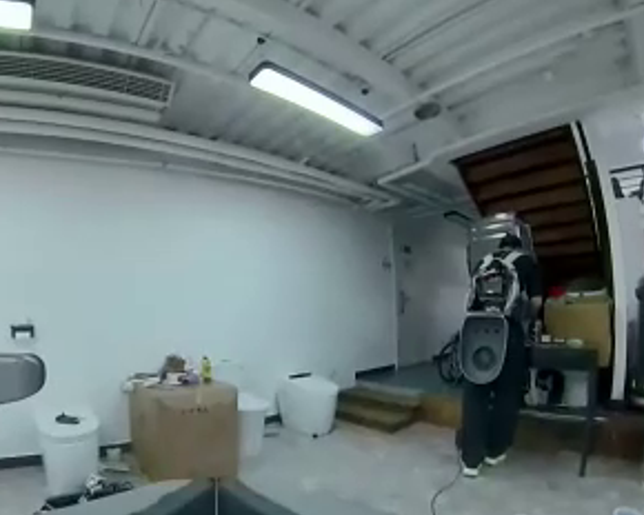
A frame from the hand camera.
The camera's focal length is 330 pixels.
Camera distance of the surface at (41, 327)?
Options: 5.7 feet | 9.0 feet
=> 5.7 feet
How far is the surface at (296, 205) from where the picture was taken?
Options: 5.5 feet | 26.5 feet | 12.1 feet | 2.5 feet
=> 12.1 feet
Depth-wise, which is further back, the surface at (343, 291) or the surface at (292, 294)?
Options: the surface at (292, 294) | the surface at (343, 291)
=> the surface at (343, 291)
The surface at (74, 316) is how far from the camera?
Options: 3.8 feet | 6.3 feet
=> 6.3 feet
Let me check the distance from the surface at (358, 433) to the surface at (343, 291).
Options: 11.6 feet | 5.4 feet
=> 5.4 feet
How far is the surface at (85, 318) from where the picture was taken?
Options: 2.5 feet | 6.5 feet | 10.5 feet | 4.0 feet
=> 6.5 feet
Roughly how far is the surface at (292, 294) from the surface at (41, 327) in the actual scene?
Options: 7.7 feet | 15.3 feet
=> 7.7 feet
